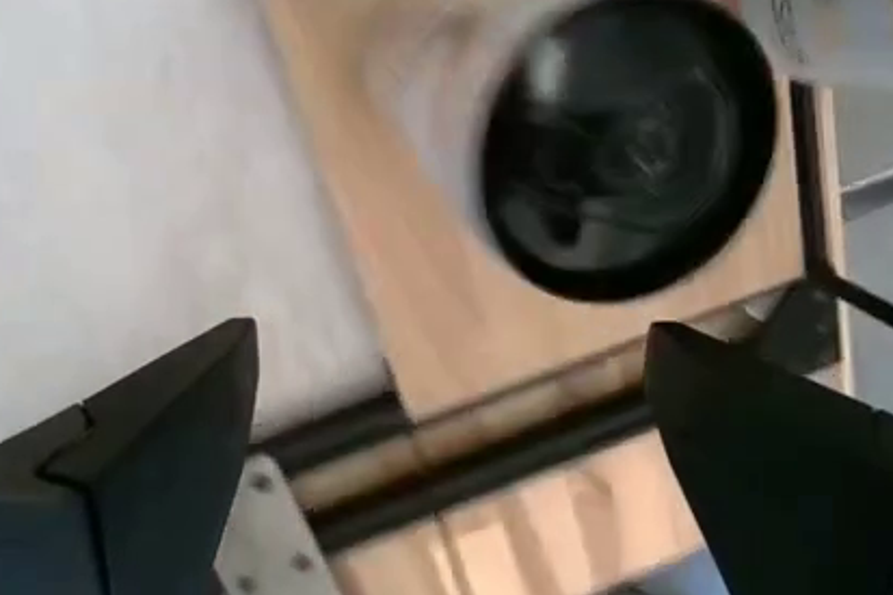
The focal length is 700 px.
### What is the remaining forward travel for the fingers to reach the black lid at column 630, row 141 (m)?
0.018 metres

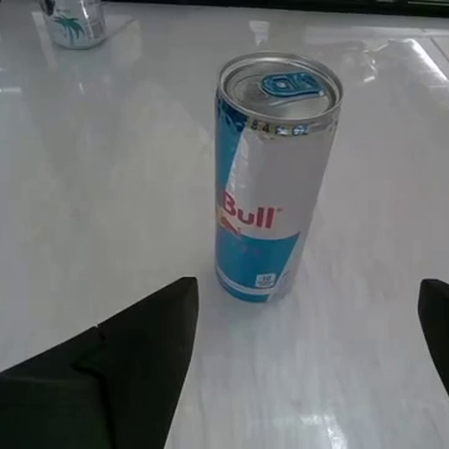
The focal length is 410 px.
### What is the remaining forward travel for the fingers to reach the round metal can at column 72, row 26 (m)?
0.349 metres

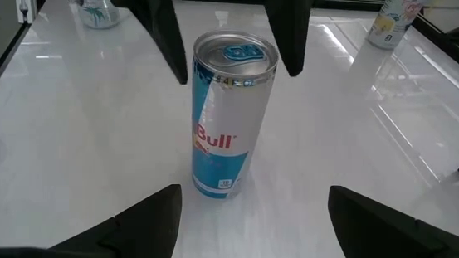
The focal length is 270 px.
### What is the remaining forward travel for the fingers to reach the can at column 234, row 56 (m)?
0.067 metres

